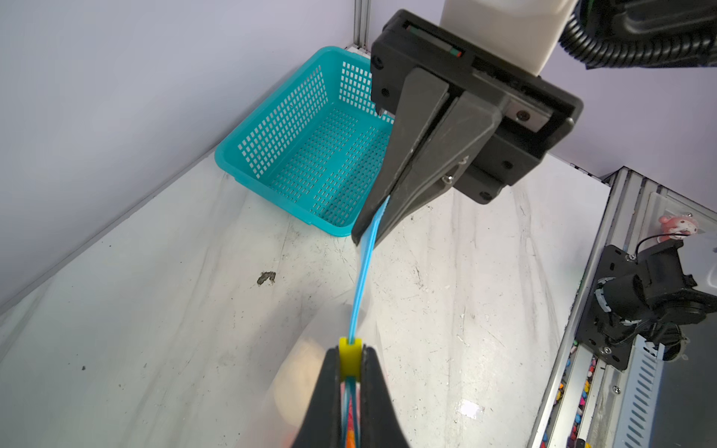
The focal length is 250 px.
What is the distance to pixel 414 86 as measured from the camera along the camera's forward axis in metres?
0.121

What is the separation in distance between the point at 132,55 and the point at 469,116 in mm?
492

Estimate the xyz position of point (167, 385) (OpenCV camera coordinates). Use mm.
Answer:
(-261, 217, 355)

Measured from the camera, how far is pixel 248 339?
0.384 m

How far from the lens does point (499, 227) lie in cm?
48.5

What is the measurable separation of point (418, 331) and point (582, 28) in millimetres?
372

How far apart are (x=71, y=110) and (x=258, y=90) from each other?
1.037 feet

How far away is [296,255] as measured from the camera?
1.459 ft

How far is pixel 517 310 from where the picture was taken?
1.373 feet

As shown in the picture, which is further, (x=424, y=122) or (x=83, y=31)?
(x=83, y=31)

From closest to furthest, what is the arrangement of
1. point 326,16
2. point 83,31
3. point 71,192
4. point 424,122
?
point 424,122
point 83,31
point 71,192
point 326,16

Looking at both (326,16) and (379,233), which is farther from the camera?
(326,16)

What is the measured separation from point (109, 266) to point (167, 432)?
0.871 ft

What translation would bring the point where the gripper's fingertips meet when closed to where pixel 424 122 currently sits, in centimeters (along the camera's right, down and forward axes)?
(3.4, -9.4, 2.3)

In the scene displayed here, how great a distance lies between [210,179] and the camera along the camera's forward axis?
1.658 feet

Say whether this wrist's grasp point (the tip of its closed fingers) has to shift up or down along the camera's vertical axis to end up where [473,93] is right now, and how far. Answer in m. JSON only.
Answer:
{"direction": "up", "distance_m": 0.105}

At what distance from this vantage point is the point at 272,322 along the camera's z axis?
0.396 metres

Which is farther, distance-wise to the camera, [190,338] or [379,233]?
[190,338]

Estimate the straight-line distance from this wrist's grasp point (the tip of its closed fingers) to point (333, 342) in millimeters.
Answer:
292

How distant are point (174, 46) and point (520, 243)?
675 mm

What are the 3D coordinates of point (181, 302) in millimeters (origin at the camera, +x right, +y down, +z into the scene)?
(-274, 123, 403)

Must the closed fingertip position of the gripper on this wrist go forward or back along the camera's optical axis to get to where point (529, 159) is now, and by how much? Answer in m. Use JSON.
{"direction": "forward", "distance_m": 0.034}

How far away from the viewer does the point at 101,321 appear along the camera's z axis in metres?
0.386

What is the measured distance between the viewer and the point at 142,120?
16.71 inches

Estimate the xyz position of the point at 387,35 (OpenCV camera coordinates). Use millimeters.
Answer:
(18, -88, 128)

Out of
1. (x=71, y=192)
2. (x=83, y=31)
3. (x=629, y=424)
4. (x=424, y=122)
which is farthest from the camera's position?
(x=71, y=192)

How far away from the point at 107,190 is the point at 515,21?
600 millimetres
